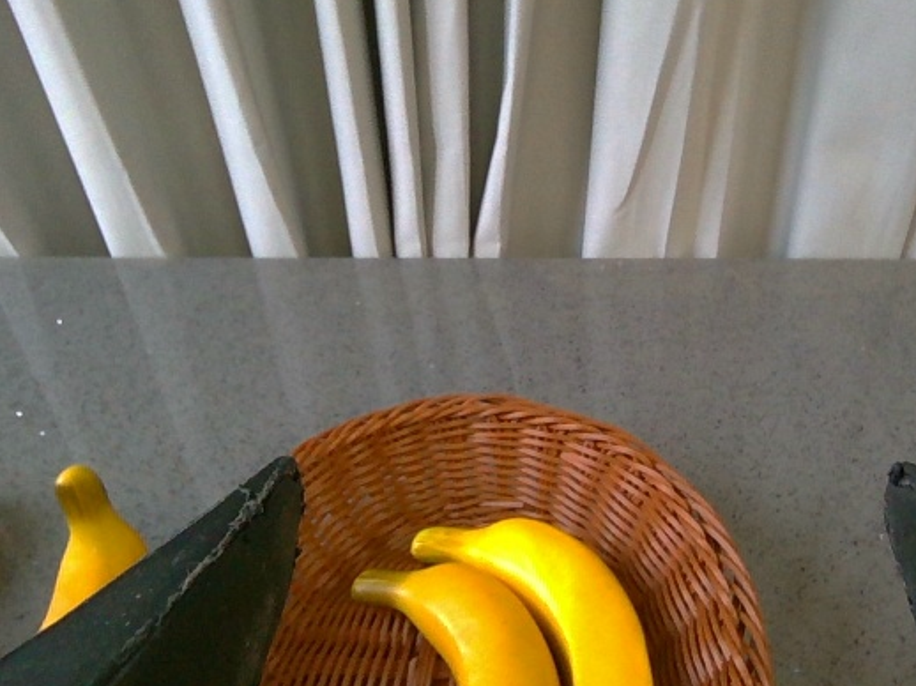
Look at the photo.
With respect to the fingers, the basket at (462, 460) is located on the left.
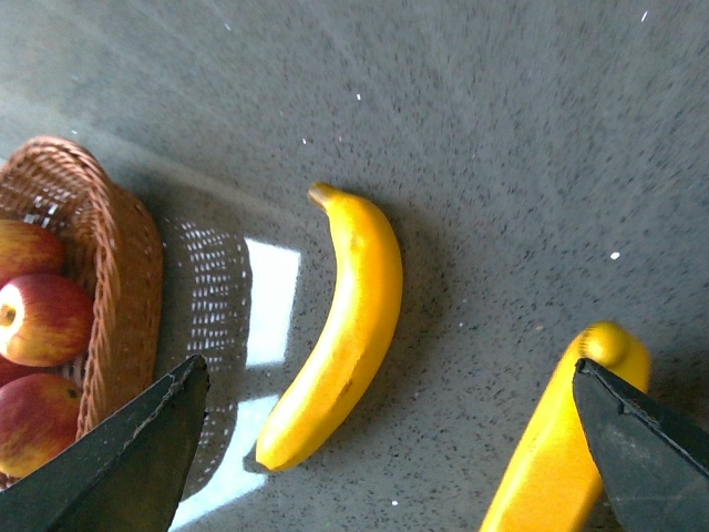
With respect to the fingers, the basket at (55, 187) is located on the left.
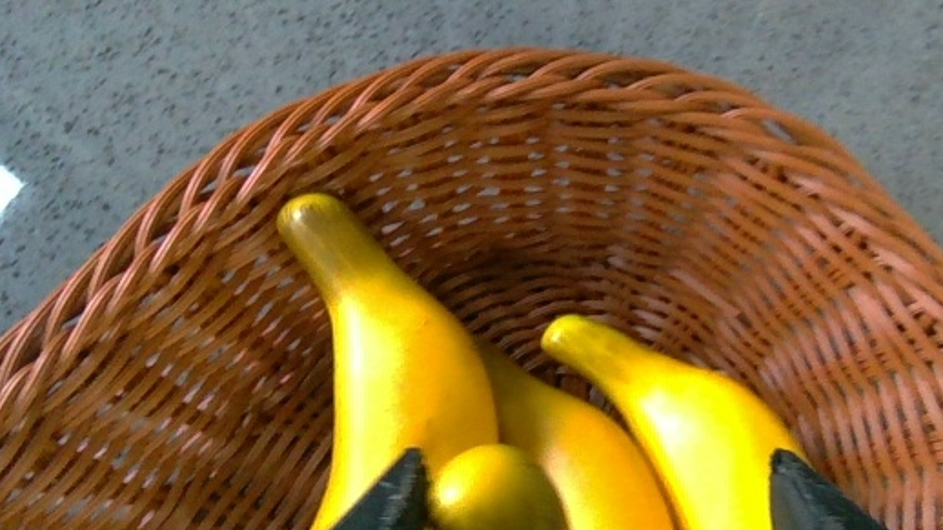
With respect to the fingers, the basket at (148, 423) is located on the left.
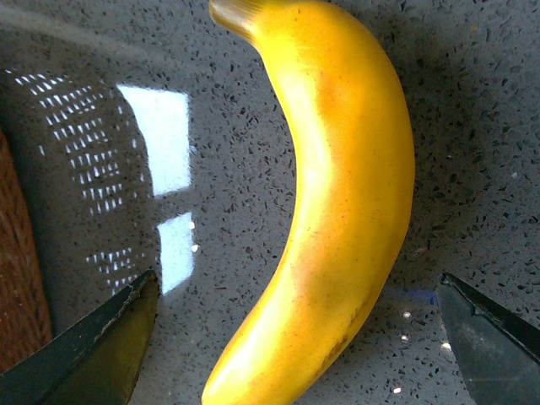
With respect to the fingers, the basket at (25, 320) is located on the left.
